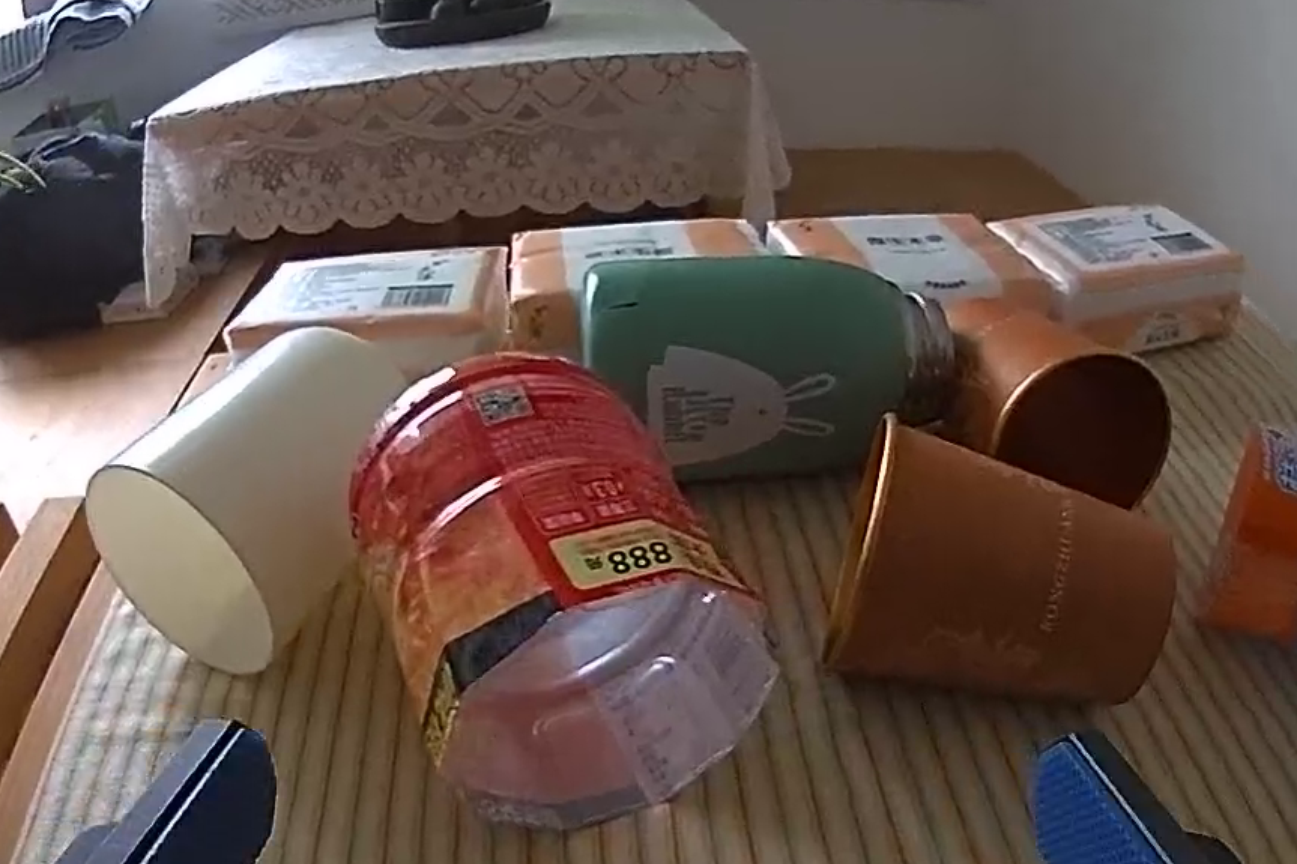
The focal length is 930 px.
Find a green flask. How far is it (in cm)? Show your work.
Pixel: (755, 362)
Edges: (766, 256), (773, 475)
Span in the image = √((773 − 766)² + (475 − 256)²) = 219 px
Actual span ≈ 7.4 cm
Distance = focal length × actual span ÷ span in the image = 930 × 7.4 ÷ 219 = 31.4 cm
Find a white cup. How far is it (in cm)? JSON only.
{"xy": [220, 519], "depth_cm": 21.9}
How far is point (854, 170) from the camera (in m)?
1.63
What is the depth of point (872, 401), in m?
0.30
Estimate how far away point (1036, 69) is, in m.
1.62
